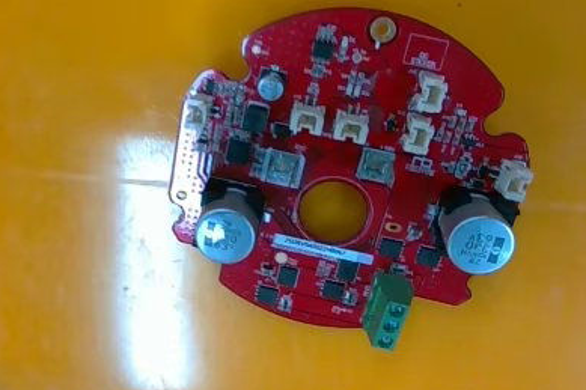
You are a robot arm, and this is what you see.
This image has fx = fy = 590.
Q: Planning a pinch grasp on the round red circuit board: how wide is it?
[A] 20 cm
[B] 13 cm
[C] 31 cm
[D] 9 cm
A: [D]
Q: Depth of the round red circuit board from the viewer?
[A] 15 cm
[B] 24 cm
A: [A]
